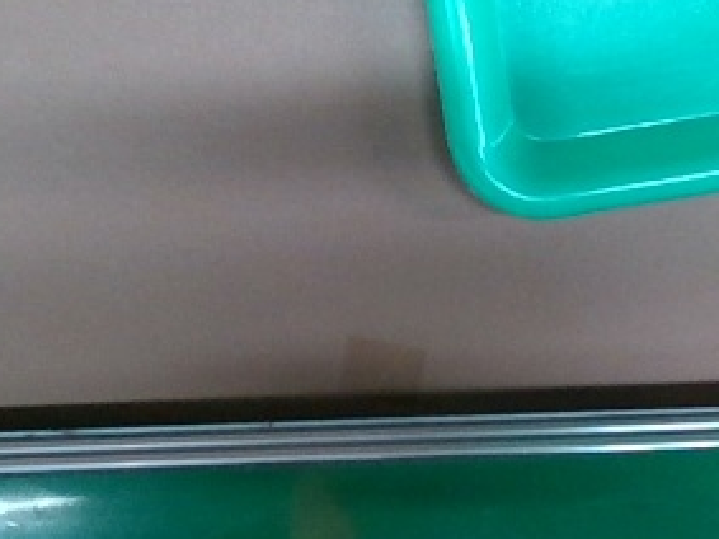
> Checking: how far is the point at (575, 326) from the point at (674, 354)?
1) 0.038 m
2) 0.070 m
1)
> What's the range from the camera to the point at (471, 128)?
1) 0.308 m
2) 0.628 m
1)
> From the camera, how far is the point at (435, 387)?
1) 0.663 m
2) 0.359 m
2)
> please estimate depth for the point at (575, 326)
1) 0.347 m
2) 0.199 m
1)
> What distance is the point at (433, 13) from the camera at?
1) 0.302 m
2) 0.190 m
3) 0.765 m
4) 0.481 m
1)
